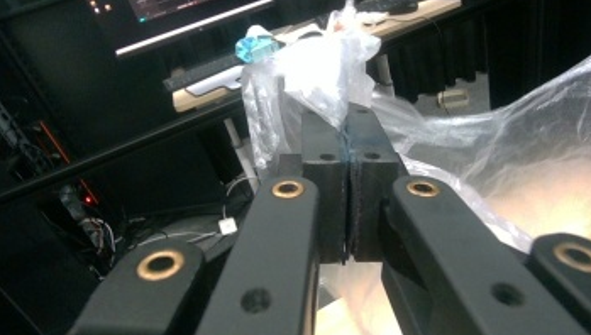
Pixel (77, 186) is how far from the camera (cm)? 165.3 cm, roughly.
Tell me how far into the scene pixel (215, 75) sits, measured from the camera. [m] Close to 1.178 m.
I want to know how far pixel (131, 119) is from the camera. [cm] 167.0 cm, roughly.
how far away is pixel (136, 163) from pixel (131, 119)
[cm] ~20.4 cm
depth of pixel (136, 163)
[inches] 64.3 in.
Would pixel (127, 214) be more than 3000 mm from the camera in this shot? No.
